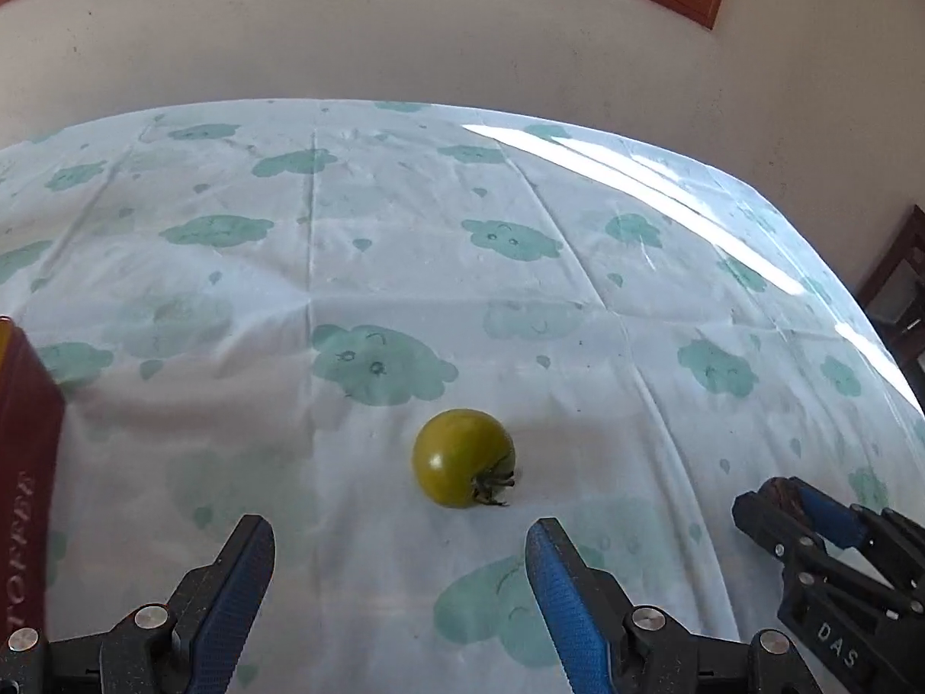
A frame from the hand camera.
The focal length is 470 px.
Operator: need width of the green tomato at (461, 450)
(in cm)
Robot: I'd put it at 3.6 cm.
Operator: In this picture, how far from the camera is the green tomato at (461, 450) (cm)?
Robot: The camera is 15.3 cm from the green tomato at (461, 450).
